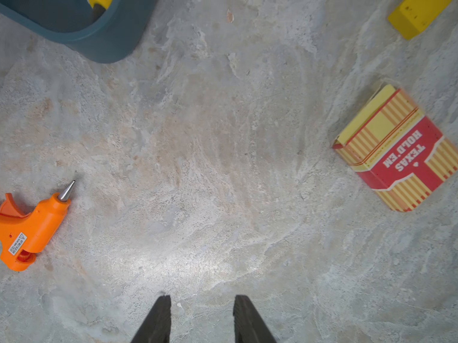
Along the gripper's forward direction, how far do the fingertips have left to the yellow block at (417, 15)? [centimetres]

Still 16.8 cm.

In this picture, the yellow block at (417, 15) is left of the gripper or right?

It's right for the yellow block at (417, 15).

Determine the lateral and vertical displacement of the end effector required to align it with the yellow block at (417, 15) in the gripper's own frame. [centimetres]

It's 19.3 cm right and 13.7 cm up.

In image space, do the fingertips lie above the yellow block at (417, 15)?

No.

